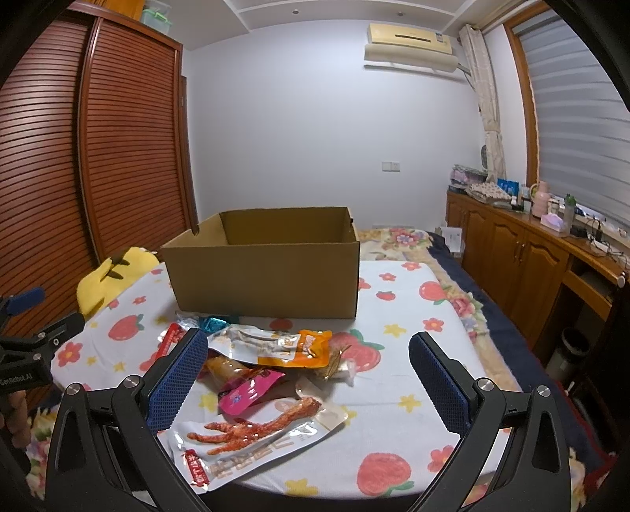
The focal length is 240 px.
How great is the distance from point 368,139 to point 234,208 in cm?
145.8

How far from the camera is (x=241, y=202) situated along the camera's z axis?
2295 millimetres

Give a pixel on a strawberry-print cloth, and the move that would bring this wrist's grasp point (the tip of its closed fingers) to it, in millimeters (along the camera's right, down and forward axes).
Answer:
[414, 315], offset (165, 50, 222)

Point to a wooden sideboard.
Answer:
[524,256]

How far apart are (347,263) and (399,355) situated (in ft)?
0.46

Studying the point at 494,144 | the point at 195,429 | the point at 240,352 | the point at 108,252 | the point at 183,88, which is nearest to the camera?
the point at 195,429

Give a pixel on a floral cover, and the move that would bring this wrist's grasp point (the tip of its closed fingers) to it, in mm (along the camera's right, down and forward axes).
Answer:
[402,240], offset (562, -157, 1256)

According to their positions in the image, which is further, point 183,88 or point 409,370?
point 183,88

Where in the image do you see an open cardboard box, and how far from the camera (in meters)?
(264, 276), 0.336 meters

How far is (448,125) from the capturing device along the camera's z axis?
1763 millimetres

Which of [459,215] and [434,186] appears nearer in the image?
[459,215]

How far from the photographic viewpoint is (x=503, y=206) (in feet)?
4.18

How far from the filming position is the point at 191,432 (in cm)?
16.5

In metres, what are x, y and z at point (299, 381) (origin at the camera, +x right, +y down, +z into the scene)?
(-0.009, 0.126, 0.231)

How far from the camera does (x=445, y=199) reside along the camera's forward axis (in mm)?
2068

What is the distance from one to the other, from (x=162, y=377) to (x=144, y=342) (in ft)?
1.08

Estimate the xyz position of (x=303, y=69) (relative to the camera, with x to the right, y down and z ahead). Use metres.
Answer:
(-0.047, -1.736, 1.704)

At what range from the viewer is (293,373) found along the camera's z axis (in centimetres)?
24.4

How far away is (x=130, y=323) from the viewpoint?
34.1 cm

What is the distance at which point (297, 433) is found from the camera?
0.18m

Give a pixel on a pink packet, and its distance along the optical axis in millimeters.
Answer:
[246,392], 204 millimeters

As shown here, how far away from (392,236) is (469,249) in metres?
0.85

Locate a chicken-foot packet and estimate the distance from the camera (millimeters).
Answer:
(256, 437), 168 millimeters
